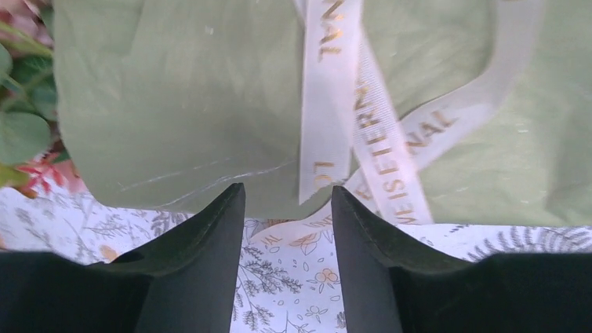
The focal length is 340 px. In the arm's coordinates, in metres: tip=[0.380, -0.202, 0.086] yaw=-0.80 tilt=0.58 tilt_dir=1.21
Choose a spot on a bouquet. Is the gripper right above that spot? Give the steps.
Bouquet: pixel (8, 82)
Going straight down, the gripper lands at: (303, 169)
Error right in the image ≈ -0.140 m
Error up in the image ≈ 0.043 m
Image right, in the arm's axes = (cos(yaw), sin(yaw)) = (cos(-0.80), sin(-0.80)) = (0.697, -0.717)
Image up, in the arm's axes = (-sin(yaw), cos(yaw)) = (0.717, 0.697)
Move = error right × image right + error up × image up = -0.140 × (0.697, -0.717) + 0.043 × (0.717, 0.697) = (-0.067, 0.130) m
New position = tip + move = (0.380, -0.202) + (-0.067, 0.130) = (0.313, -0.072) m
Length of the move = √((-0.067)² + 0.130²) = 0.146 m
Lined up (within 0.02 m)? 0.146 ≥ 0.02, so no
